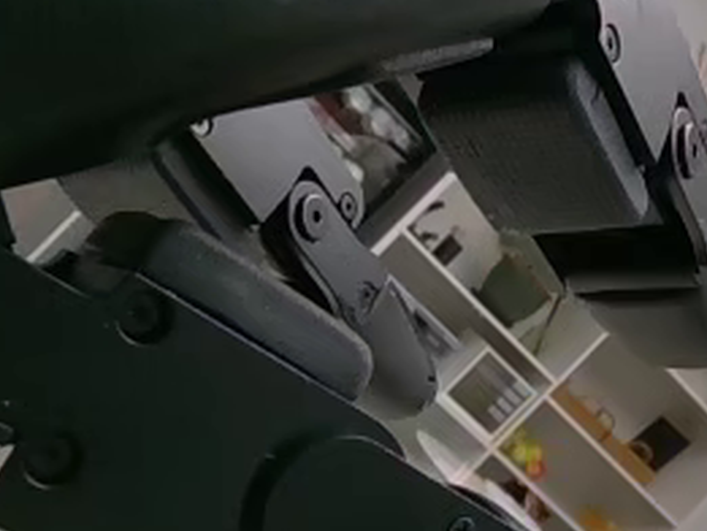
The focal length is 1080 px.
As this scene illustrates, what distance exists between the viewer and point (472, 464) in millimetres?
3714

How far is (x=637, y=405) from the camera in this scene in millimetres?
4190

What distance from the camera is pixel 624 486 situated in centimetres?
409.7

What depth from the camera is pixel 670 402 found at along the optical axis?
4.202 meters

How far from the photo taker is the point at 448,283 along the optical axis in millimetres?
3790

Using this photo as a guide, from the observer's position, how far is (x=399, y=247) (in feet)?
12.581
